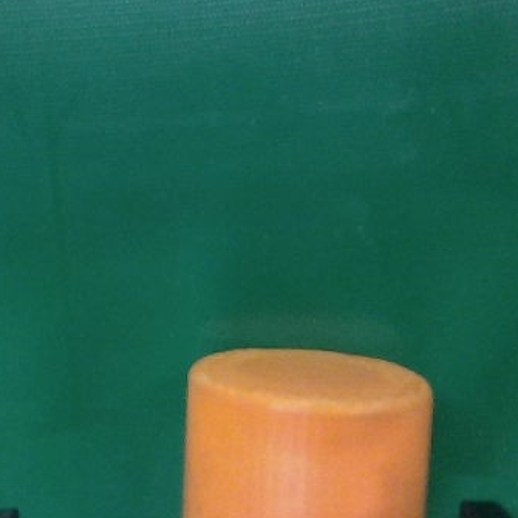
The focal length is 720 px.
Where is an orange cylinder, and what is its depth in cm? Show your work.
Pixel: (308, 441)
Edge pixels: (184, 489), (423, 499)
Apparent size = sqrt((423 - 184)^2 + (499 - 489)^2) = 239 px
Real size: about 4.5 cm
Distance from the camera = focal length * real size / apparent size = 720 * 4.5 / 239 = 13.6 cm
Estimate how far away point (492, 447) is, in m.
0.15
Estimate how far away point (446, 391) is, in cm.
15.3
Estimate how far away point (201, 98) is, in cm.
15.2
